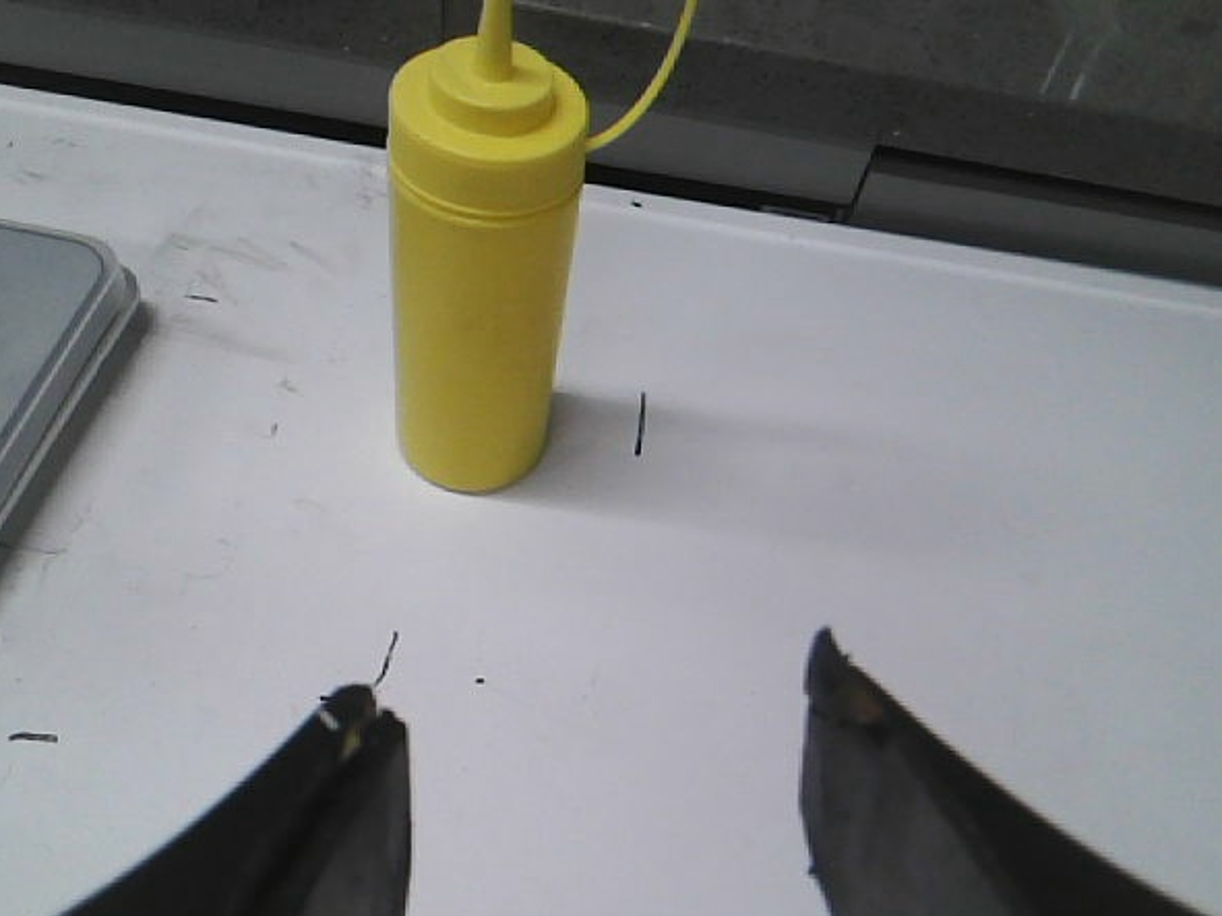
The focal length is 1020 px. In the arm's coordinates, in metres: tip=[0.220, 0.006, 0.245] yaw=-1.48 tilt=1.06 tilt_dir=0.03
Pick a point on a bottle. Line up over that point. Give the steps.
Bottle: pixel (491, 143)
Spot straight below the gripper: below the image
Gap right in the image ≈ -0.022 m
Gap up in the image ≈ 0.211 m
Image right, in the arm's axes = (cos(yaw), sin(yaw)) = (cos(-1.48), sin(-1.48)) = (0.091, -0.996)
Image up, in the arm's axes = (-sin(yaw), cos(yaw)) = (0.996, 0.091)
Move = gap right × image right + gap up × image up = -0.022 × (0.091, -0.996) + 0.211 × (0.996, 0.091) = (0.208, 0.041) m
Goal = tip + move = (0.220, 0.006) + (0.208, 0.041) = (0.428, 0.047) m
Distance to move = √(0.208² + 0.041²) = 0.212 m
Lined up already (within 0.02 m)? 0.212 ≥ 0.02, so no
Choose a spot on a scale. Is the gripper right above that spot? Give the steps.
Scale: pixel (27, 304)
Spot straight below the gripper: below the image
Gap right in the image ≈ -0.203 m
Gap up in the image ≈ 0.260 m
Image right, in the arm's axes = (cos(yaw), sin(yaw)) = (cos(-1.48), sin(-1.48)) = (0.091, -0.996)
Image up, in the arm's axes = (-sin(yaw), cos(yaw)) = (0.996, 0.091)
Move = gap right × image right + gap up × image up = -0.203 × (0.091, -0.996) + 0.260 × (0.996, 0.091) = (0.240, 0.226) m
Goal = tip + move = (0.220, 0.006) + (0.240, 0.226) = (0.460, 0.232) m
Distance to move = √(0.240² + 0.226²) = 0.330 m
Lined up (within 0.02 m)? 0.330 ≥ 0.02, so no
